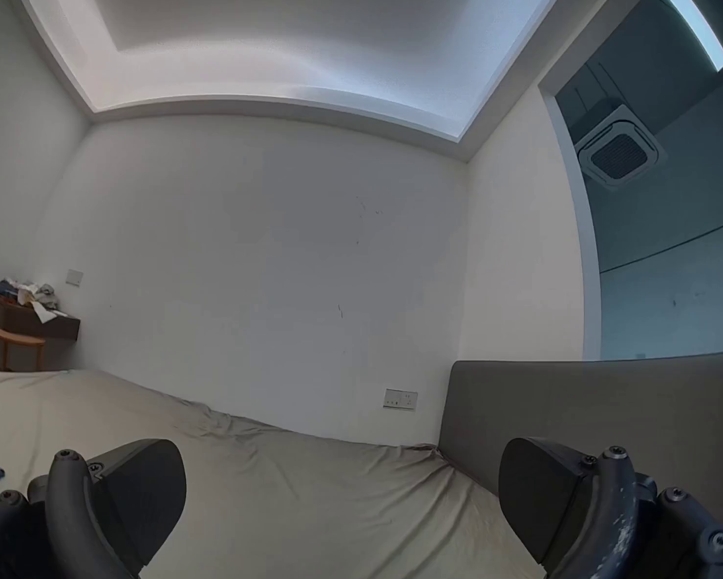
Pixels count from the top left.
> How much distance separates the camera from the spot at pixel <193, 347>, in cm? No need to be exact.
About 126 cm.
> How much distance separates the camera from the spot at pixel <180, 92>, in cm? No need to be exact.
About 147 cm.
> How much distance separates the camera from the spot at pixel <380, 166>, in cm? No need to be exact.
About 168 cm.
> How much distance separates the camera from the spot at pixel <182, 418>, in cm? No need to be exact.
About 95 cm.
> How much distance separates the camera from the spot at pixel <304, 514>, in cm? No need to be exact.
About 54 cm.
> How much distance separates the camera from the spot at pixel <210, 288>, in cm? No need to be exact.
About 135 cm.
